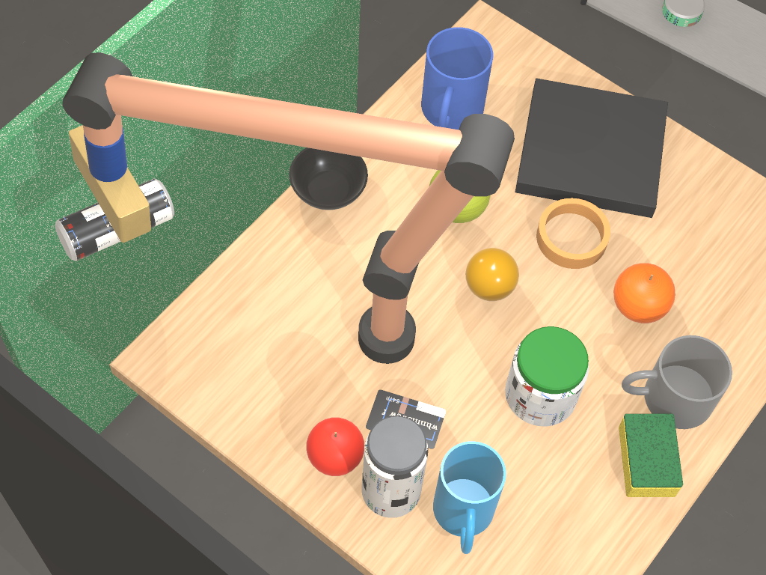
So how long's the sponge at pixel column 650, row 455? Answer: Based on the photo, the length of the sponge at pixel column 650, row 455 is estimated at 0.10 m.
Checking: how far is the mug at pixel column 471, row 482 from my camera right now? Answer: The z-distance from the camera to the mug at pixel column 471, row 482 is 1.54 m.
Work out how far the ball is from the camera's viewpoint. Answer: In camera coordinates, the ball has a depth of 1.61 m.
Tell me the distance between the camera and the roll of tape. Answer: From the viewpoint of this photo, the roll of tape is 1.72 m away.
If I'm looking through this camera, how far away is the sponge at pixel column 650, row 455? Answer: The distance between the lens and the sponge at pixel column 650, row 455 is 1.52 m.
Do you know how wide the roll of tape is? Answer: Edge to edge, the roll of tape spans 0.09 m.
